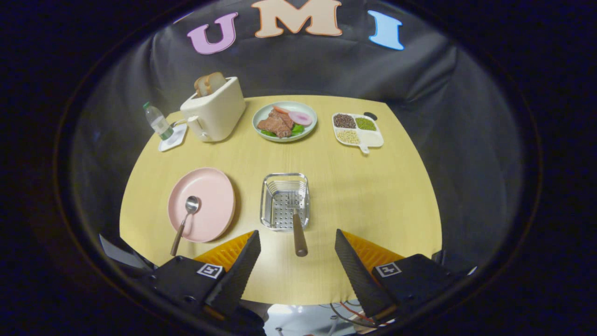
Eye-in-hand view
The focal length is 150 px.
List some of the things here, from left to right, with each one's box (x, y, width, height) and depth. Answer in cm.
1. pink plate: [168, 168, 67, 74]; 33.9 cm
2. spoon with wooden handle: [171, 196, 29, 60]; 30.8 cm
3. white toaster: [180, 77, 66, 65]; 34.5 cm
4. bread slice: [194, 72, 32, 25]; 30.8 cm
5. raw meat: [257, 117, 35, 21]; 41.5 cm
6. metal wire basket: [260, 173, 50, 58]; 33.2 cm
7. white divided tray: [332, 113, 52, 41]; 43.2 cm

